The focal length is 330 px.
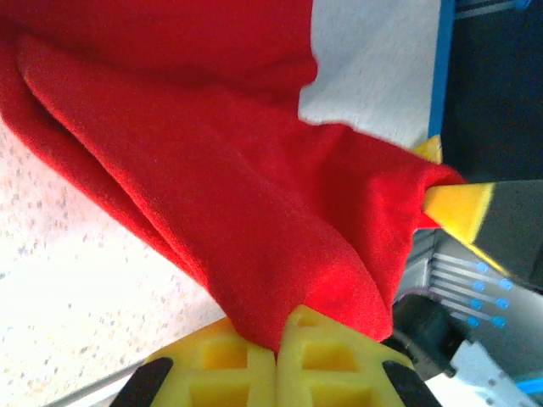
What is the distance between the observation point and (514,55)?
0.501 metres

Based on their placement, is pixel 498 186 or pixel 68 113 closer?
pixel 68 113

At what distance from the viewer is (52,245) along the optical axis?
0.213 m

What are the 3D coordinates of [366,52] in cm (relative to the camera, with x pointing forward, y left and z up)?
(39.9, -11.6, 18.3)

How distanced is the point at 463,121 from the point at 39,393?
2.149 ft

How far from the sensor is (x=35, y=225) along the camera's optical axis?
206 mm

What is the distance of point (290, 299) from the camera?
0.279ft

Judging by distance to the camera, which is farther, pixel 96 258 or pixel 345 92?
pixel 345 92

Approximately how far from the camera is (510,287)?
0.559 meters

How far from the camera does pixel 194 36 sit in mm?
241

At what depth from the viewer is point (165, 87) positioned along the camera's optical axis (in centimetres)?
22.3

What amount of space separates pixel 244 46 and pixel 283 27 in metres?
0.047

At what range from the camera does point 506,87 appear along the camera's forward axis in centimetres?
51.5

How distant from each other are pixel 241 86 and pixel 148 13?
0.280 ft

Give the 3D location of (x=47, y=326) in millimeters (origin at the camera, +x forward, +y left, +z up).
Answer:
(220, 151, -83)

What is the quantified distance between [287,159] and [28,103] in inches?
6.20

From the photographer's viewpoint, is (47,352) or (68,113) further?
(47,352)
